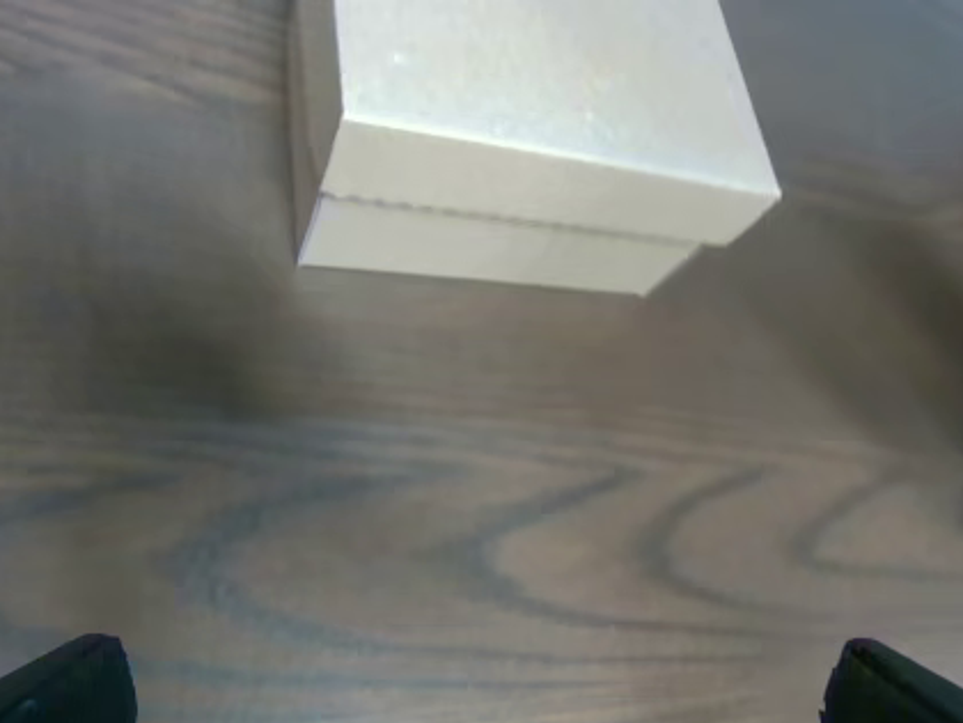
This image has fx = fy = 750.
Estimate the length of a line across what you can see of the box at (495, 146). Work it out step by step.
Actual size ≈ 20.7 cm
Edges: (294, 146), (764, 146)
Apparent size = 764 − 294 = 470 px
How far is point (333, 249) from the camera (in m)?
0.33
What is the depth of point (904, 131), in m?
0.57
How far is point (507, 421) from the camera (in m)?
0.35
